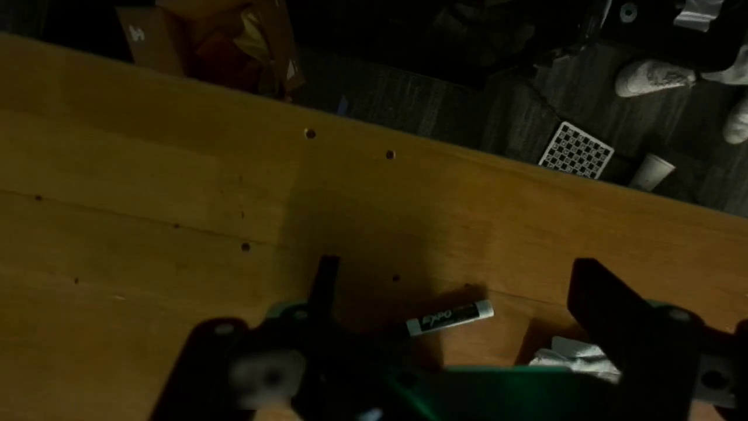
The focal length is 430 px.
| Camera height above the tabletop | 43cm |
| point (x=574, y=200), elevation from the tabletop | 0cm |
